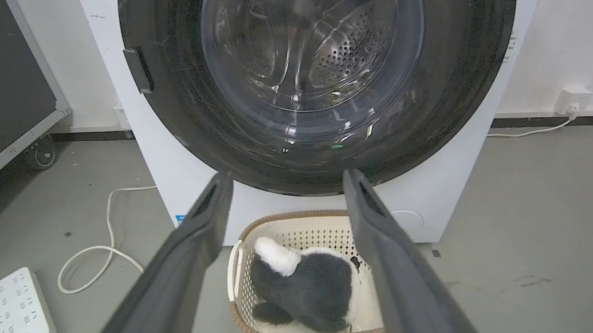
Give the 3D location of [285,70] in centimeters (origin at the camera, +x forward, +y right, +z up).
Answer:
(44.9, -1.9, 15.5)

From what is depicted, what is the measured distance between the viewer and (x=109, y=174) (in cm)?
98.0

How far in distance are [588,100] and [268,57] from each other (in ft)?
4.06

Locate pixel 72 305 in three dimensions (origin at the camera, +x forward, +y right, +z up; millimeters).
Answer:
(606, -500, -312)

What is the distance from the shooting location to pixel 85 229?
784 mm

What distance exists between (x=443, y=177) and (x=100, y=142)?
1276 millimetres

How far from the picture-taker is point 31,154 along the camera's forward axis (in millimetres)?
978

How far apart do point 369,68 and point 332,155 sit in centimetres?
14.9

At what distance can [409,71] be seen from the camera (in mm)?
409

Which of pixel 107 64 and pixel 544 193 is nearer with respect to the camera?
pixel 107 64

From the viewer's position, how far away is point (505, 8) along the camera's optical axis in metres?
0.31

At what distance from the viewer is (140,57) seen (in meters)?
0.36

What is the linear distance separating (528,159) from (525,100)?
247 mm

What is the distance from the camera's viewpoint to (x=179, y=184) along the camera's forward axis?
0.55 m

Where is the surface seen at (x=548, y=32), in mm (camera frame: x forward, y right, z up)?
(856, 809, 433)

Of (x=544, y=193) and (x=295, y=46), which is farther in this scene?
(x=544, y=193)

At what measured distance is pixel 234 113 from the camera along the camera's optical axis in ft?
1.49

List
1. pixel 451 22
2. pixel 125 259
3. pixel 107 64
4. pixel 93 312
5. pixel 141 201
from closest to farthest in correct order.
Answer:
1. pixel 451 22
2. pixel 107 64
3. pixel 93 312
4. pixel 125 259
5. pixel 141 201

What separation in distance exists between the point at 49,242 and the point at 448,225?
1.09m

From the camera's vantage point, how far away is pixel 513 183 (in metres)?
0.84

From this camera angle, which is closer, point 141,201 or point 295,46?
point 295,46

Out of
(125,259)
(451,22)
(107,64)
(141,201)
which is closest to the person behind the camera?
(451,22)

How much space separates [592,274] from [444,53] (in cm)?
66.1
